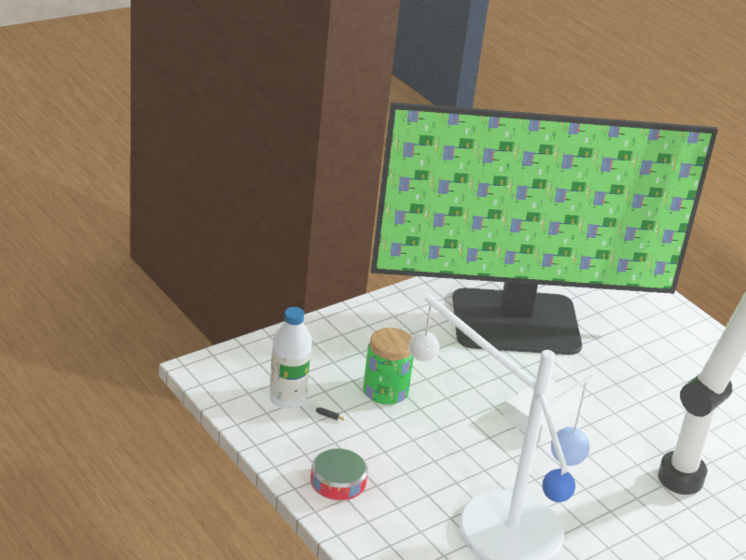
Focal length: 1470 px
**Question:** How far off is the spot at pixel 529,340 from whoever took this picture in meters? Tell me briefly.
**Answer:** Looks like 2.55 m.

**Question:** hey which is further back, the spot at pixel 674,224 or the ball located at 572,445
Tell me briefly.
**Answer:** I think the spot at pixel 674,224.

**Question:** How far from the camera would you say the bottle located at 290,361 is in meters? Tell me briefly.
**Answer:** Its depth is about 2.30 m.

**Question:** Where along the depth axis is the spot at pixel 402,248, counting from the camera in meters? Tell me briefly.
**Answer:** Maybe 2.50 m.

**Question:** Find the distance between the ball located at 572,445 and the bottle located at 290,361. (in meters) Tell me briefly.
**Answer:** The distance is about 0.47 m.

